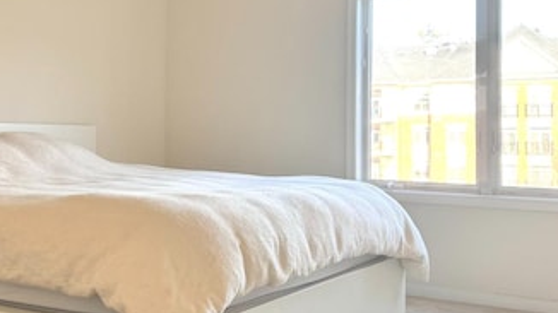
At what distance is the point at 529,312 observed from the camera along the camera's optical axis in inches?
157

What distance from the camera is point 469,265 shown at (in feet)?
13.6

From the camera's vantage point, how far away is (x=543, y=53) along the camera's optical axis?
4.01m

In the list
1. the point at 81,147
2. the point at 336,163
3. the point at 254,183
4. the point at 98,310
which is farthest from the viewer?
the point at 336,163

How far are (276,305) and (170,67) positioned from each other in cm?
293

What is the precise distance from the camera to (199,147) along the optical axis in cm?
494

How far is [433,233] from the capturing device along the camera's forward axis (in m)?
4.25

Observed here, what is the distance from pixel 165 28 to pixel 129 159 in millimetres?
962

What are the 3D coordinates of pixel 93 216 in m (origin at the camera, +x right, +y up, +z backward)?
(-0.53, -0.17, -2.13)

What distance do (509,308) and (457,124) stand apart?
1.00m

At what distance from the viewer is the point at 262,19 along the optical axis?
472cm

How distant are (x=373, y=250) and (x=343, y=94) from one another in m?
1.67

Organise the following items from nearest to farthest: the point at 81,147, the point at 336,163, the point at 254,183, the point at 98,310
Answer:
1. the point at 98,310
2. the point at 254,183
3. the point at 81,147
4. the point at 336,163

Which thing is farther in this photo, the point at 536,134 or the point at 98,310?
the point at 536,134

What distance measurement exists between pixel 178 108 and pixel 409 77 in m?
1.57

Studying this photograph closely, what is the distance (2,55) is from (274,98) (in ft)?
5.53

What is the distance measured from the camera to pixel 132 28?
474cm

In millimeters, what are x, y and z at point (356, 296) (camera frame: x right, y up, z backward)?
(300, -546, -3002)

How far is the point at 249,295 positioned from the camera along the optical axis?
2281mm

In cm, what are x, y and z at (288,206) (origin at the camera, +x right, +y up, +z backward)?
(3, -16, -250)

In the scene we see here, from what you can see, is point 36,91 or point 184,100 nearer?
point 36,91

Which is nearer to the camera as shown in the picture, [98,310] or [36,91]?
[98,310]

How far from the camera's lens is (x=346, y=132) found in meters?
4.46
